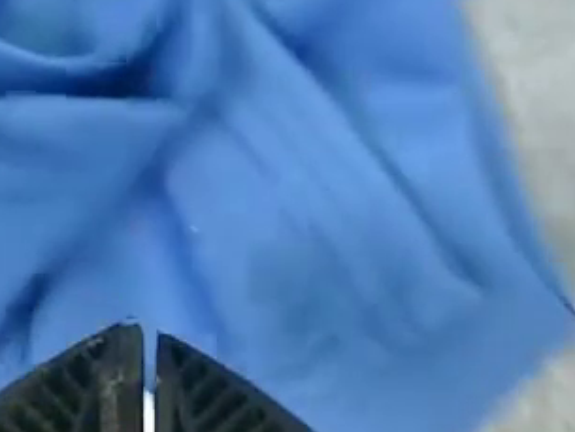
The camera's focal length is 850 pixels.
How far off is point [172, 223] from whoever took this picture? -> It's 17.7 centimetres away.
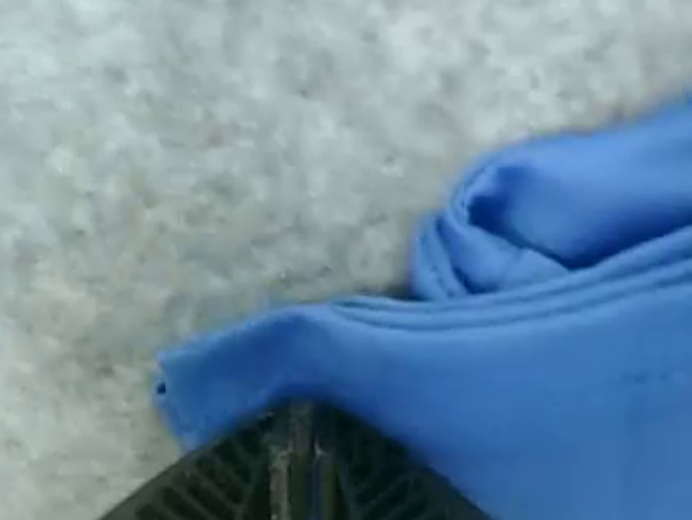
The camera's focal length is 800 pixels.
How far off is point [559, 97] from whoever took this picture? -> It's 11.1 centimetres away.
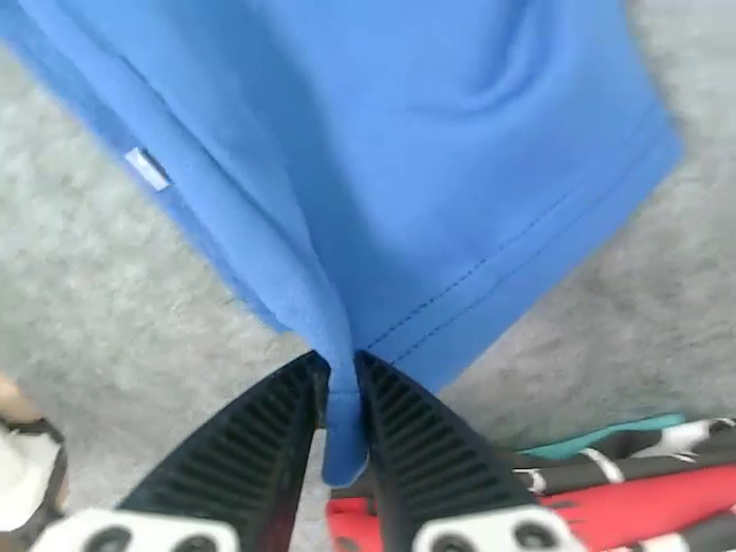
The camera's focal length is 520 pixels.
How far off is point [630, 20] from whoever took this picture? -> It's 14.8 centimetres away.
